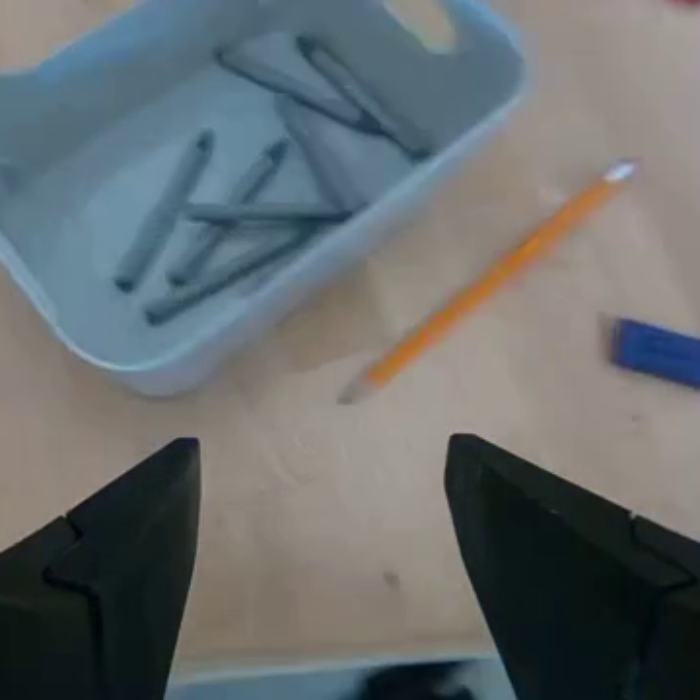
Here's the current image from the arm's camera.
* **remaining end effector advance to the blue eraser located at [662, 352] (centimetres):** 16
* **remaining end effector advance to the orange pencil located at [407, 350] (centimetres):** 16
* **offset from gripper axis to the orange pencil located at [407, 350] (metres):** right by 0.05, down by 0.04
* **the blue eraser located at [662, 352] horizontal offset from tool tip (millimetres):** right by 167
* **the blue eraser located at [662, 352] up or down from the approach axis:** down
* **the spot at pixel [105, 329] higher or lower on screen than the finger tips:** higher
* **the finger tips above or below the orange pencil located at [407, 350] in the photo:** below
